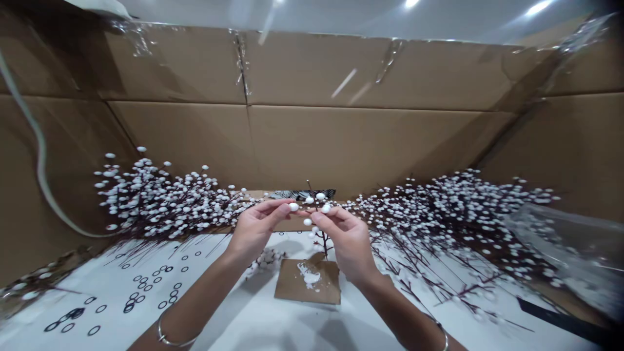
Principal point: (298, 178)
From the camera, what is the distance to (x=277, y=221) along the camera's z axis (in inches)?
8.69

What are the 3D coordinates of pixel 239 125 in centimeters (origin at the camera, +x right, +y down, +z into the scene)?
(-16.7, -19.9, 43.5)

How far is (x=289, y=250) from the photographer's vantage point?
41.3cm

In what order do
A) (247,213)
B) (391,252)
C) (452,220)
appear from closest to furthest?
1. (247,213)
2. (391,252)
3. (452,220)

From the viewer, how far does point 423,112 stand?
1.403ft

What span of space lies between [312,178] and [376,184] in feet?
0.83

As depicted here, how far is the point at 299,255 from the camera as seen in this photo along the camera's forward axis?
0.40 metres

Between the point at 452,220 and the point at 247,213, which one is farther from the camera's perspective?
the point at 452,220

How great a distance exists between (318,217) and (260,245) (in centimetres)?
9.9

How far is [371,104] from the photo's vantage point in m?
0.41

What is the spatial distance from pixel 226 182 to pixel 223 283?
0.42m

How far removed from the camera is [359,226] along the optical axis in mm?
204

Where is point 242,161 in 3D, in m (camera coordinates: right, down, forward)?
(-0.184, -0.075, 0.504)

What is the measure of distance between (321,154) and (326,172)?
0.09 m

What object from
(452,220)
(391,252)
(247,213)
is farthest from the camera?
(452,220)

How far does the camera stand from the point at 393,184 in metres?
0.61

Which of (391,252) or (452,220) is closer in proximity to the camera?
(391,252)

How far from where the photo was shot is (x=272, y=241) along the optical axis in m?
0.43

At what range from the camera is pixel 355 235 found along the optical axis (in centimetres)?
19.1

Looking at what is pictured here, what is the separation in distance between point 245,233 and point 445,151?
2.237 ft

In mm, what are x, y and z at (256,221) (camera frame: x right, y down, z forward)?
(-60, 82, 218)

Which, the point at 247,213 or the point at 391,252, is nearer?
the point at 247,213

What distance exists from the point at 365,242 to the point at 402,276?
0.29 meters
